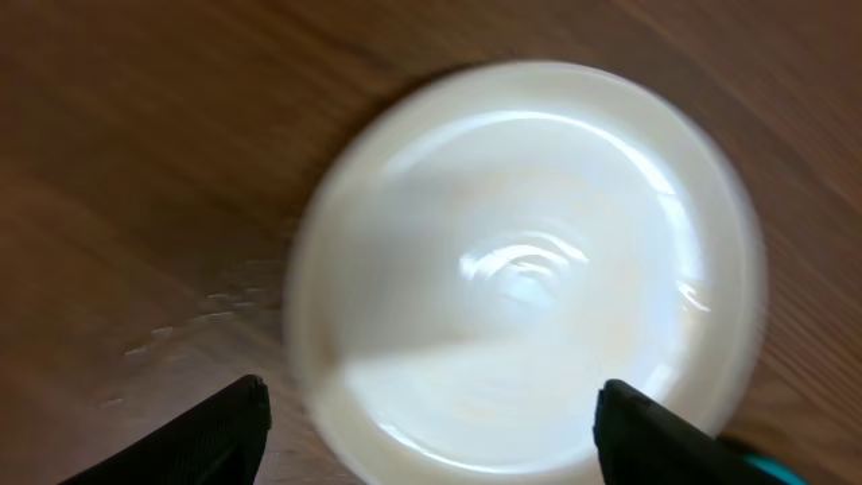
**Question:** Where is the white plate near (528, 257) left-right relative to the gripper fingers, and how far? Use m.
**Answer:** 0.043m right

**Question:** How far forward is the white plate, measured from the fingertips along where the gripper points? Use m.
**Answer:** 0.100m

